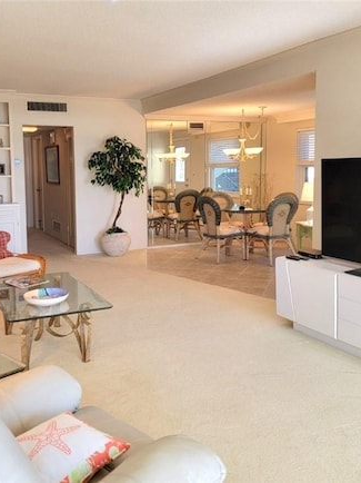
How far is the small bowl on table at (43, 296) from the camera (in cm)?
350.5
